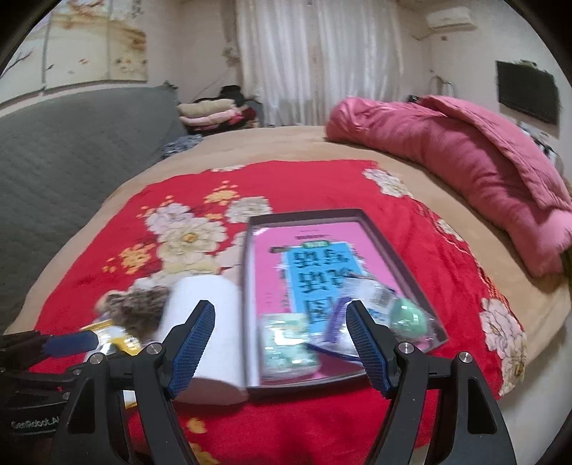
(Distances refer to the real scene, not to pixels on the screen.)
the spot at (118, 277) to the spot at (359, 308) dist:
426 mm
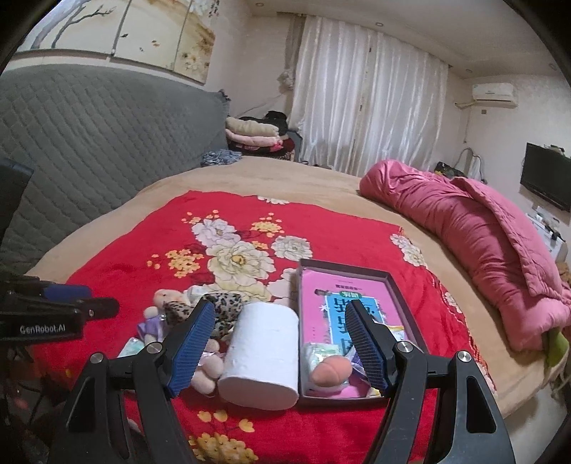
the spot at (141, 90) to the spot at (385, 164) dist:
1333 mm
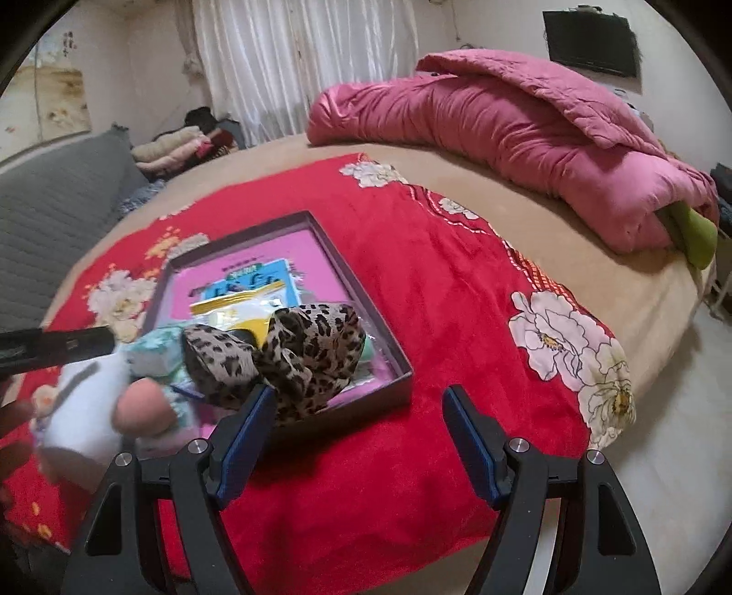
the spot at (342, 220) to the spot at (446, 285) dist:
213 mm
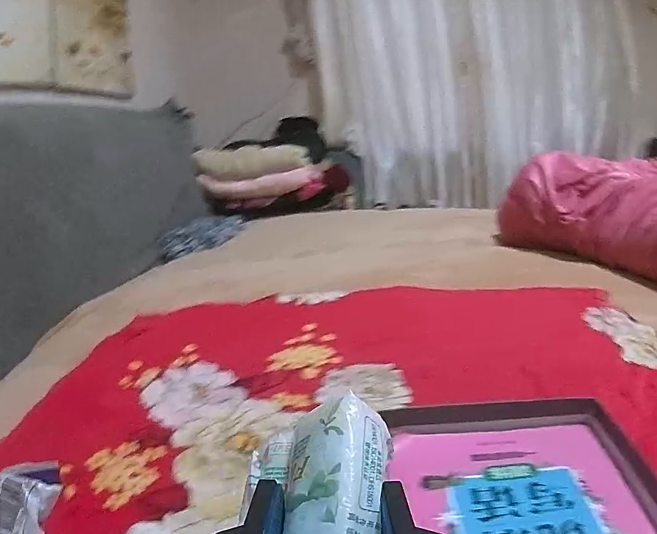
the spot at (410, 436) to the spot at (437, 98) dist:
2735 mm
